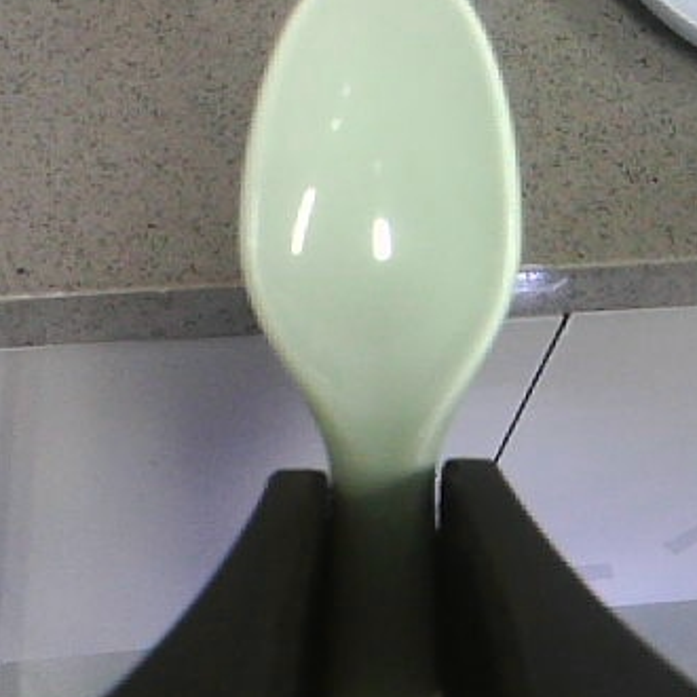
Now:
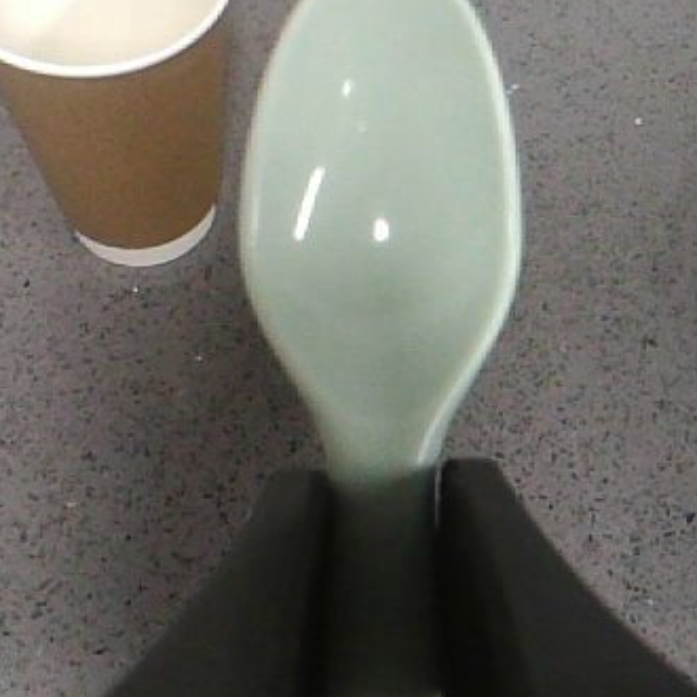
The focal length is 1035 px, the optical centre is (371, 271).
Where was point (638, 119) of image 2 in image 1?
out of view
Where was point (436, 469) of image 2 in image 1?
on the gripper
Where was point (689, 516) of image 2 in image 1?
[523, 44]
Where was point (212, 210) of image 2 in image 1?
out of view
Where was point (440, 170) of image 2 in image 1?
moved
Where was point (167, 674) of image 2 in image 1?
on the gripper
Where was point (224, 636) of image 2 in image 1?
on the gripper
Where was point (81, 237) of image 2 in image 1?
out of view
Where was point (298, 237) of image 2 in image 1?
moved
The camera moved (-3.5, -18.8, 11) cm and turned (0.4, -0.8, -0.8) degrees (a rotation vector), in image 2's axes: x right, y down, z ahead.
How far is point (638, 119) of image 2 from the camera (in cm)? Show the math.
In image 1: out of view, so can't triangulate
Depth ≈ 46.1 cm
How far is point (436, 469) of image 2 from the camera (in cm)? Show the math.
In image 1: it moves with the camera, so can't triangulate
Depth ≈ 11.7 cm
